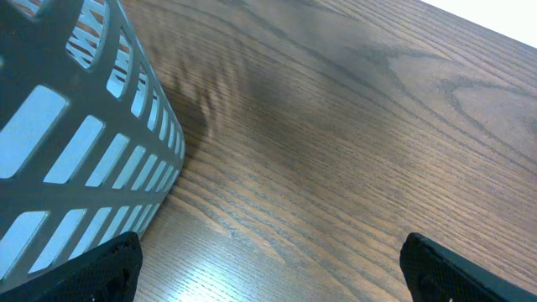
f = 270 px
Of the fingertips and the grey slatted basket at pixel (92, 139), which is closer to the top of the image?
the grey slatted basket at pixel (92, 139)
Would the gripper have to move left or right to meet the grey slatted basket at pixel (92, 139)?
left
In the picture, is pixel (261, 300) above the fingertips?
no
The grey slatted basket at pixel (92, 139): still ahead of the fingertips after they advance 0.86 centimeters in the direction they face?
yes
